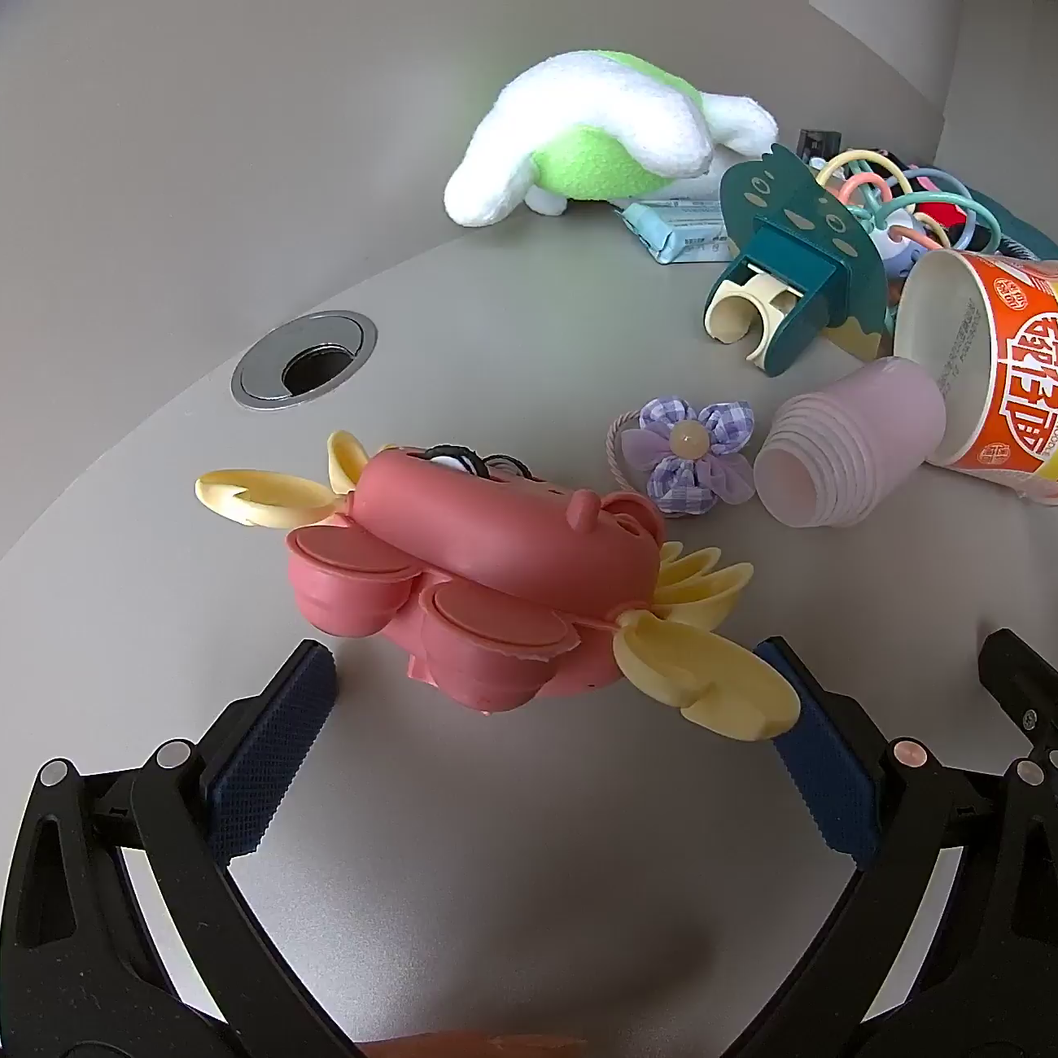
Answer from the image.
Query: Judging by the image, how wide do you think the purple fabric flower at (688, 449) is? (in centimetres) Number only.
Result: 3.2
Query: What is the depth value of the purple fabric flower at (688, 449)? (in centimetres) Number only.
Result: 12.9
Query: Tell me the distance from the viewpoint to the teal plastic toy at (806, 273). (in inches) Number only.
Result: 5.5
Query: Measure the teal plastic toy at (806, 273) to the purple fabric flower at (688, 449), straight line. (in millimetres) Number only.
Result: 84
